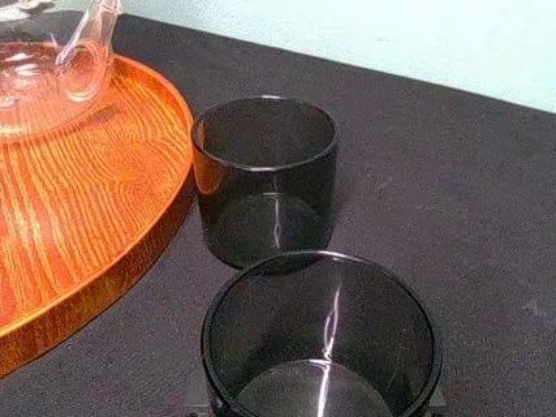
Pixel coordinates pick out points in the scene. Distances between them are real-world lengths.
The direct distance between point column 44, row 216 and point column 550, row 177 works out to 28.5 cm.
Compared with point column 117, row 306, point column 171, row 154 is farther from the lens by 9.1 cm.
The z-distance from the camera to point column 44, row 216 is 26.7 cm.
From the viewpoint of this photo, point column 302, row 370 is 18.8 cm away.
